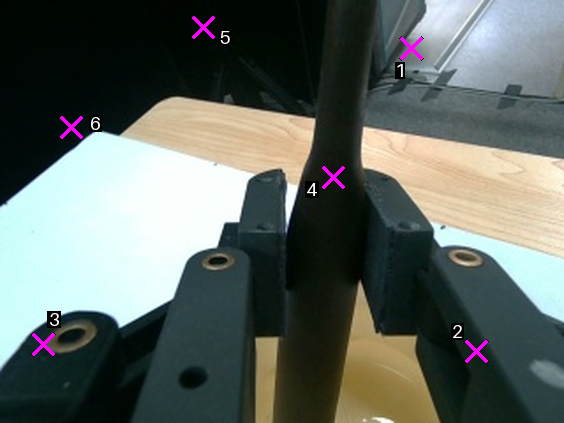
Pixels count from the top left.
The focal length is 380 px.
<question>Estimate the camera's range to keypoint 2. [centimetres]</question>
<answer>5.4</answer>
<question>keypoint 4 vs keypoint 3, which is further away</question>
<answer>keypoint 4</answer>
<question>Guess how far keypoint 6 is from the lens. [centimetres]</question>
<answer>102.9</answer>
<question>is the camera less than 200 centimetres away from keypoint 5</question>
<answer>yes</answer>
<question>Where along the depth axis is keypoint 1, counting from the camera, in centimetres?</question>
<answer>166.1</answer>
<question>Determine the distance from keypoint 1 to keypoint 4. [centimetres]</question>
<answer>181.6</answer>
